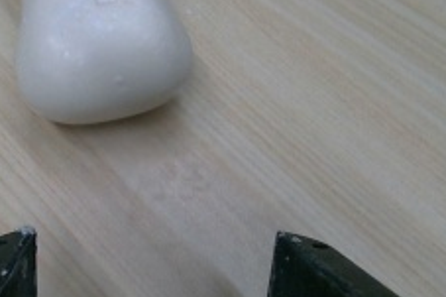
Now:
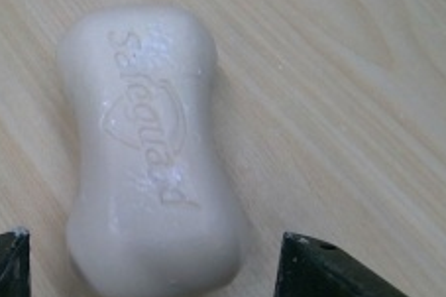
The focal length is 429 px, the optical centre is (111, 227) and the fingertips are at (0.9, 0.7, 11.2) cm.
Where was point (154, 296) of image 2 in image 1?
[104, 101]
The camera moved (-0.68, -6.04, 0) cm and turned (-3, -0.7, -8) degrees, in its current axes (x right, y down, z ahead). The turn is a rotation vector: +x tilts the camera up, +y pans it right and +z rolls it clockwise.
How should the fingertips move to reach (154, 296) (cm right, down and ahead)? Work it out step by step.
In image 1: (104, 101)
Lens distortion: small
Without the rotation = (104, 101) rotated by (3, 0.7, 8) degrees = (129, 77)
Parallax in y = 77 - 296 = -219 px
Pixels from centre = 77 - 227 = -150 px
Depth = (focal length × move down - pixels from centre × move ahead) / parallax = (429 × (-6.04) - (-150) × 0) / (-219) = (-2591.16 - 0) / (-219) = -2591.16 / (-219) = 11.8 cm
Right of the camera = (x - centre x) × depth / focal length = (154 - 111) × 11.8 / 429 = 1.2 cm
Down from the camera = (y - centre y) × depth / focal length = (296 - 227) × 11.8 / 429 = 1.9 cm
From the fingertips = (right, down, depth) - fingertips = (1.2, 1.9, 11.8) - (0.9, 0.7, 11.2) = (0.3, 1.2, 0.6) cm
Would closing now pinch that exact spot? maybe
